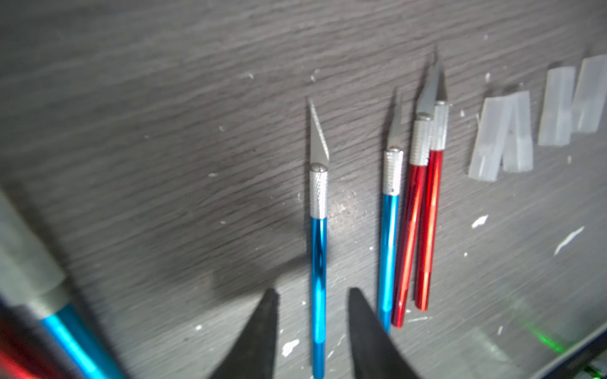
How far must the end effector move forward until its tips are level with the translucent protective cap at (555, 124)? Give it in mm. Just the number.

59

Which side would I find the translucent protective cap at (555, 124) on relative to my fingers, left or right?

right

wrist camera vertical offset from the tool axis to the translucent protective cap at (555, 124)
Give it in mm.

up 61

